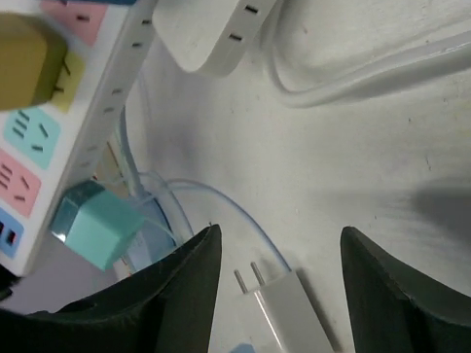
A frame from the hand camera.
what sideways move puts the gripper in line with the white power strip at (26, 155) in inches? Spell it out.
Left: six inches

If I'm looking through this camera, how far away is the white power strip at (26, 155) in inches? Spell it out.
Nine inches

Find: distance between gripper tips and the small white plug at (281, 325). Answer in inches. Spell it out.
Three inches

